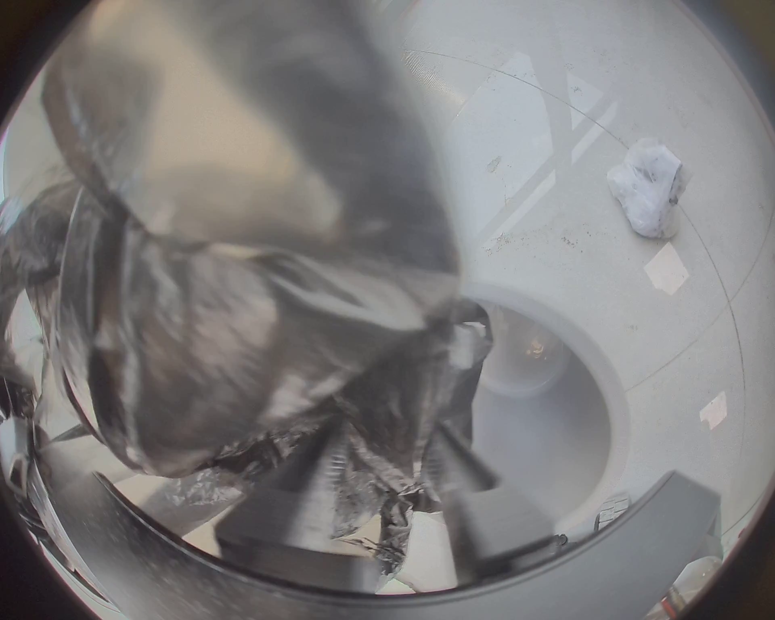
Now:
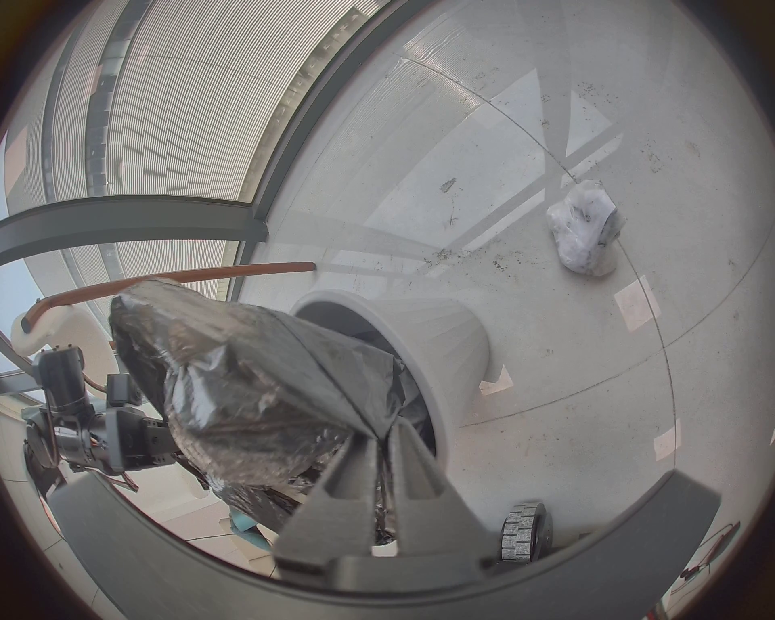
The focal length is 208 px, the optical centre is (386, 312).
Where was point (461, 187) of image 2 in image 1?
[510, 164]
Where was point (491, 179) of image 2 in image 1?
[539, 151]
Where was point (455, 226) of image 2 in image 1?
[511, 206]
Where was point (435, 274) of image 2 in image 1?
[497, 262]
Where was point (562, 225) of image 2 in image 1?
[629, 188]
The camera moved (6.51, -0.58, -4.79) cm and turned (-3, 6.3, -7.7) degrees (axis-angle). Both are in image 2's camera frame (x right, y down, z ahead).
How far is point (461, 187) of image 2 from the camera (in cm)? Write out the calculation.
In image 1: (510, 164)
Lens distortion: too large to triangulate
Depth by eye ≈ 31.0 cm
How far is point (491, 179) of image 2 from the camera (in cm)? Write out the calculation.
In image 1: (539, 151)
Lens distortion: too large to triangulate
Depth by eye ≈ 27.8 cm
